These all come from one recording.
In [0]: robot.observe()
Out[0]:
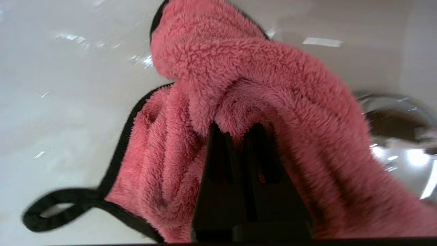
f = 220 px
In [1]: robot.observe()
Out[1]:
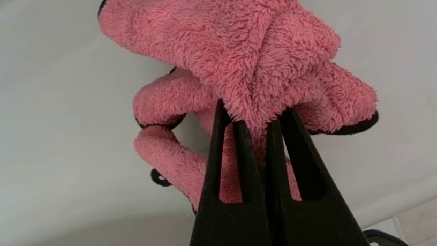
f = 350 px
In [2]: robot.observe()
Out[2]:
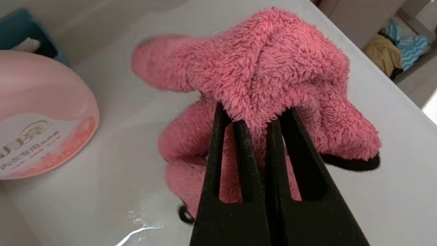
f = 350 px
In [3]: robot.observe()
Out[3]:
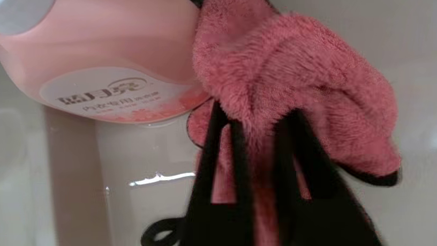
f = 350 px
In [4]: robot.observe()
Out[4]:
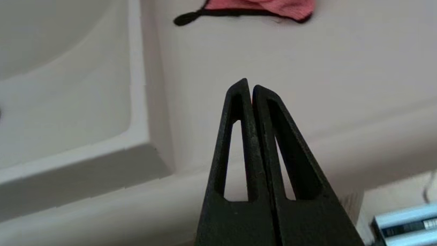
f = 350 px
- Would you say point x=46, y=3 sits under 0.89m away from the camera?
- yes
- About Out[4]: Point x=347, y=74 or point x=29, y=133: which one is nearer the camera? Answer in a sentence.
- Point x=347, y=74 sits closer.
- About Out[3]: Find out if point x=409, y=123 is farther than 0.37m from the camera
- no
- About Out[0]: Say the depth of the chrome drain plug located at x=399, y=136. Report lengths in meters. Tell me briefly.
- 0.119m or so.
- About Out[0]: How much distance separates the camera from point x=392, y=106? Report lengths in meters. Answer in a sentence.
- It's 0.117m away.
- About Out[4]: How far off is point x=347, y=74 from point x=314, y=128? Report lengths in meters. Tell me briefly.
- approx 0.076m
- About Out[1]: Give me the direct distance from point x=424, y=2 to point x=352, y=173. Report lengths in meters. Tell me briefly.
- Somewhere around 0.157m.
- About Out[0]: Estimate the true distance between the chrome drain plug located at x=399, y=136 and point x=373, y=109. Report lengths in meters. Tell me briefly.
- Estimated: 0.020m.
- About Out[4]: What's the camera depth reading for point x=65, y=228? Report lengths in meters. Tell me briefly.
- 0.326m from the camera.
